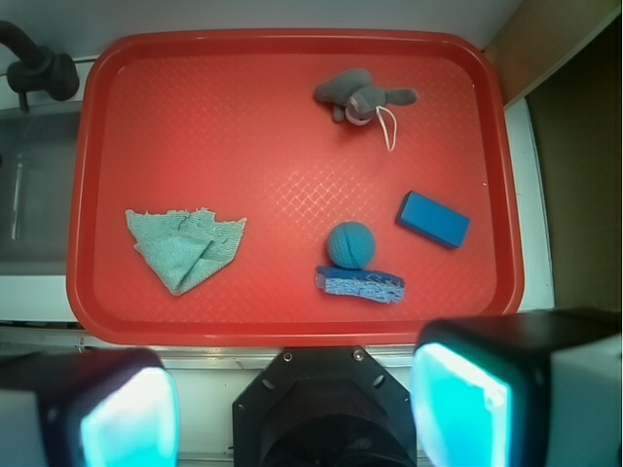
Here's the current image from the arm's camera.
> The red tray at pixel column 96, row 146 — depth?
30.6 centimeters
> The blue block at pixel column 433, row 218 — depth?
28.9 centimeters
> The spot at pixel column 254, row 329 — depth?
28.7 centimeters
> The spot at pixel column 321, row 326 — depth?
28.7 centimeters
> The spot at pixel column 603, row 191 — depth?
25.5 centimeters
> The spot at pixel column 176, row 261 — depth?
27.8 centimeters
